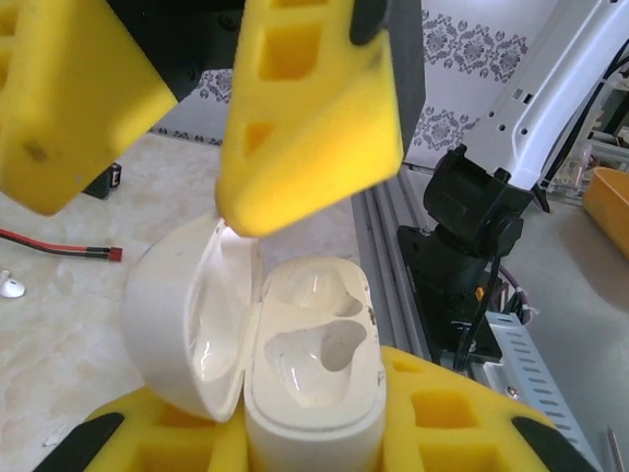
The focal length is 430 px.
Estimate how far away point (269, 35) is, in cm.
7.2
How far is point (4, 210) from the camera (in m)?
0.41
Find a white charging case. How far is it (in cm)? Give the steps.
Location: (209, 330)
Endpoints: (123, 300), (384, 394)
Span in the image = √((384 - 123)² + (394 - 300)²) = 277 px
Physical span ≈ 3.8 cm
Depth = focal length × physical span / span in the image = 430 × 3.8 / 277 = 5.9 cm
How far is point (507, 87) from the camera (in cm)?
36.2
